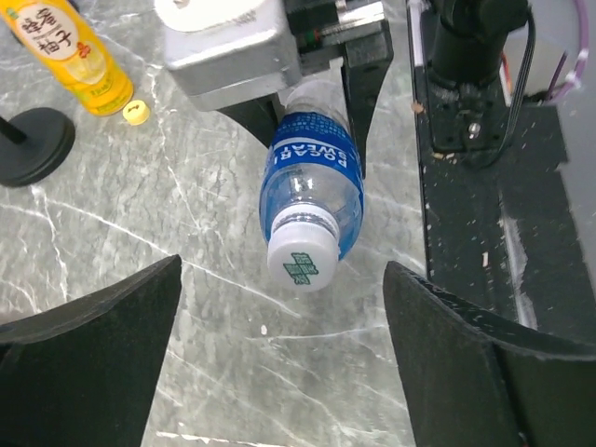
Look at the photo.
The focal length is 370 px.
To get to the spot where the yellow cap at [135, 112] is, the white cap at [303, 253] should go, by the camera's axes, 0.198 metres left, 0.149 metres up and 0.295 metres forward.
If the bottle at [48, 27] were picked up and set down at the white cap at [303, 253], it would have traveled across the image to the right.
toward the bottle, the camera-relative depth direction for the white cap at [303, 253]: farther
